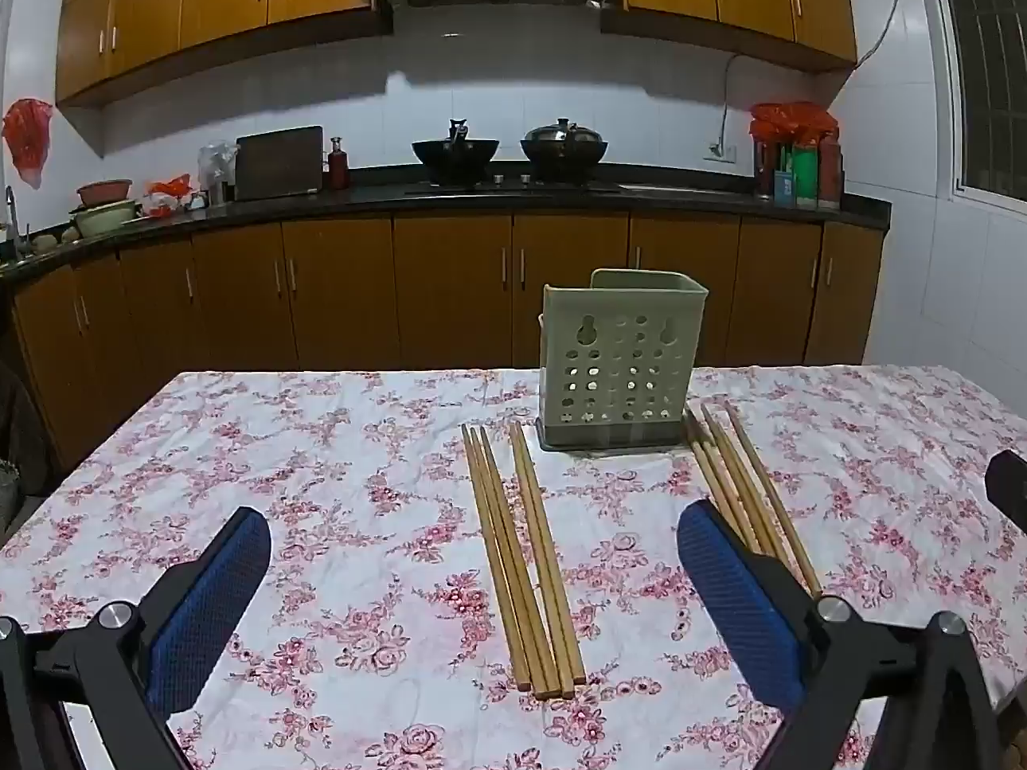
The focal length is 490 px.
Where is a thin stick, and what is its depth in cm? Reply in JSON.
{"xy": [469, 445], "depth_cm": 42.9}
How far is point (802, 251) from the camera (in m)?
1.495
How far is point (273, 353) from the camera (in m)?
1.686
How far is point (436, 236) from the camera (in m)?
1.523
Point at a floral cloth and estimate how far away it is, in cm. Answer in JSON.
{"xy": [363, 732], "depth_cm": 18.4}
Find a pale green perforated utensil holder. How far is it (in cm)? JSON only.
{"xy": [619, 341], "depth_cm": 37.9}
